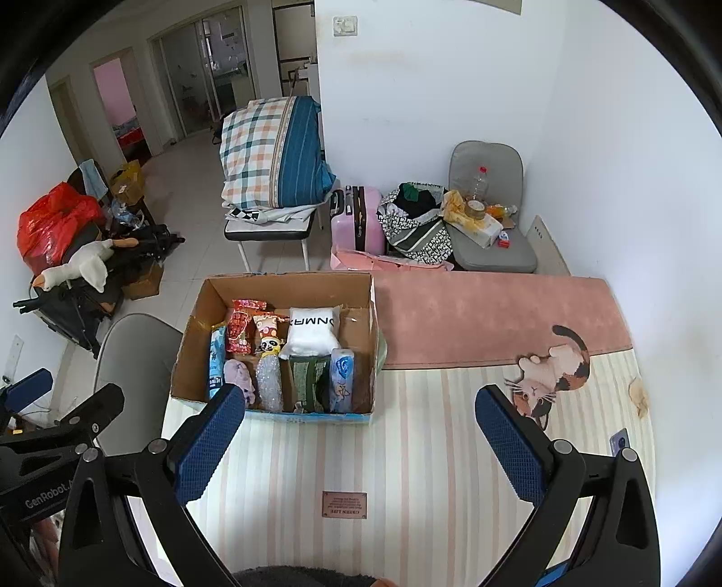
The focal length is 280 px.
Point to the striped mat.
(406,452)
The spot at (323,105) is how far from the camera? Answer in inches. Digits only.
36.0
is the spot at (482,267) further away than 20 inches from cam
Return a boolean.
True
